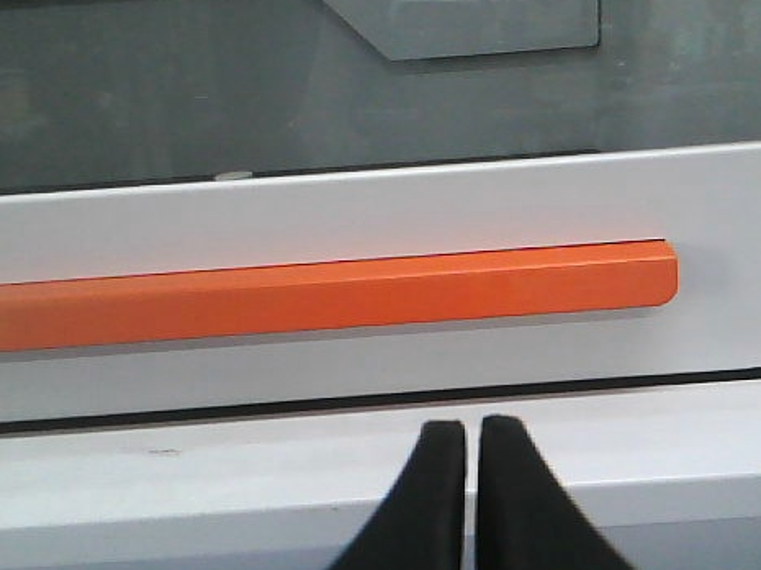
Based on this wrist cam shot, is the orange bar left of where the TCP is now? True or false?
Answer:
true
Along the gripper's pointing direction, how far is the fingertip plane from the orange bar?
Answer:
about 20.2 cm
